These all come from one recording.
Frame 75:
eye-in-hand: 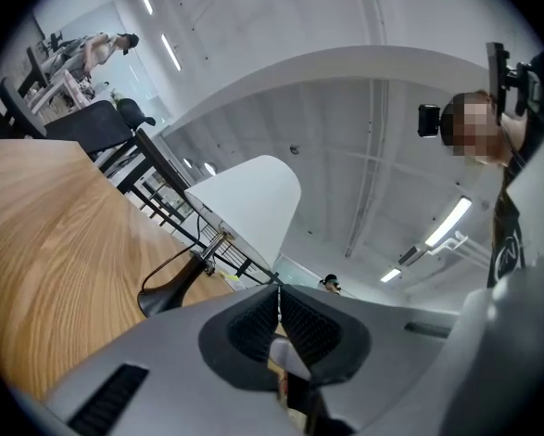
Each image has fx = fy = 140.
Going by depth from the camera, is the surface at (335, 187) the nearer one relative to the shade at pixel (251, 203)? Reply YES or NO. NO.
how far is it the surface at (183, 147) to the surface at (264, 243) 7.56 meters.
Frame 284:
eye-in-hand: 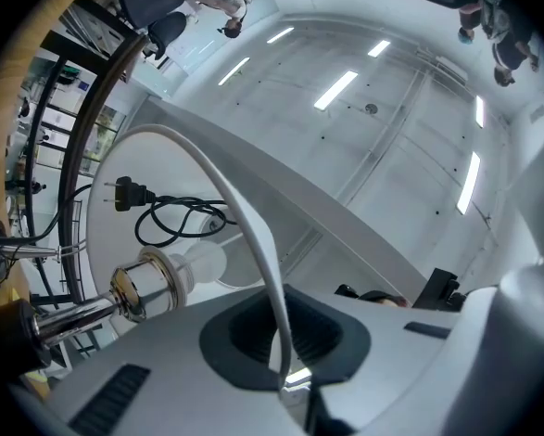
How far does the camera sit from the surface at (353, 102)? 2.18 meters.
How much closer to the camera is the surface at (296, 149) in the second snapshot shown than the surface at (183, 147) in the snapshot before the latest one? 2.88 meters.
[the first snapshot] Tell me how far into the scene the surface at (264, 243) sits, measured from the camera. 0.21 meters.
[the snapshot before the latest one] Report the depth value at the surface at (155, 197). 5.58 meters.
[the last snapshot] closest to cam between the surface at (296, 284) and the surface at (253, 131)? The surface at (296, 284).
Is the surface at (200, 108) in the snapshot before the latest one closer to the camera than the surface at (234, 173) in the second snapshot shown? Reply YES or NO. YES.
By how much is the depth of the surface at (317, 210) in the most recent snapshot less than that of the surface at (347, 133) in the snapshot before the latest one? 0.97 meters.
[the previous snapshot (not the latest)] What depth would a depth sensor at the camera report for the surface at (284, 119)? 2.59 meters.
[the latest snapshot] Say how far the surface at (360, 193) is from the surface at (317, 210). 1.46 meters.
